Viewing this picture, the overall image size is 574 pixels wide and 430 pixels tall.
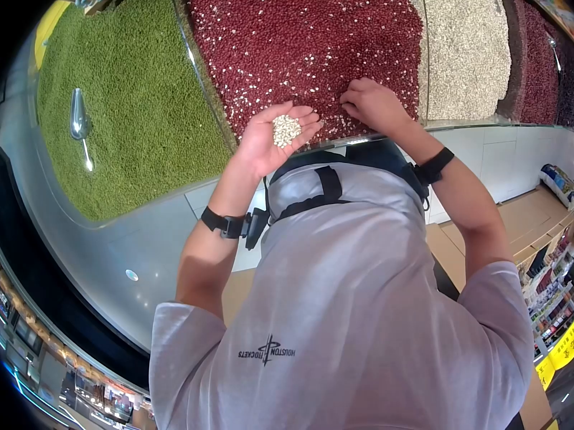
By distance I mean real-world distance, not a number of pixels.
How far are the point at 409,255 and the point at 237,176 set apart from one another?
0.906 ft

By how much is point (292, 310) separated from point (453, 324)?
0.173 metres

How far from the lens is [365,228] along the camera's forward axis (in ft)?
0.946

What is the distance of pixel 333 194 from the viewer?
35.5cm

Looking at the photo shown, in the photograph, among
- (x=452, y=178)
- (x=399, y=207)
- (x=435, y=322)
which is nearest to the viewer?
(x=435, y=322)

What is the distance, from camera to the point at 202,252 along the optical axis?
330 mm

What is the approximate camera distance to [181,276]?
1.068 feet

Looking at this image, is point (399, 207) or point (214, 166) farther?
point (214, 166)

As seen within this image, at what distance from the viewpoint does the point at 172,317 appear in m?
0.244

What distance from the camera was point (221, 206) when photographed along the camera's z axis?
0.338 metres

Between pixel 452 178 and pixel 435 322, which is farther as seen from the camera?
pixel 452 178

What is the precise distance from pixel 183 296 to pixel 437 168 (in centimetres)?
46.6

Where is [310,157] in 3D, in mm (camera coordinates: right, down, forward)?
(53, -138, 515)

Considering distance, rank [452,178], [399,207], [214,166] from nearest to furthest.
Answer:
[452,178] < [399,207] < [214,166]

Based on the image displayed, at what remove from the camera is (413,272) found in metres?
0.241

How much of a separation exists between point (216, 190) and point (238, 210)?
4.8cm

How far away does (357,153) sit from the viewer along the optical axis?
34.74 inches

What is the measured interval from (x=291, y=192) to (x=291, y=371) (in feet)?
1.093

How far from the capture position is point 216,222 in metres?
0.330

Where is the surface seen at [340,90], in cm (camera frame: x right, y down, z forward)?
(9.9, -24.6, 37.5)

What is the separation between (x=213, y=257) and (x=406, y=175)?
1.221 feet

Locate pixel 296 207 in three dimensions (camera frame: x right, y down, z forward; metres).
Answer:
(0.018, -0.014, 0.403)

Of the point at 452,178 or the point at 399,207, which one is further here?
the point at 399,207
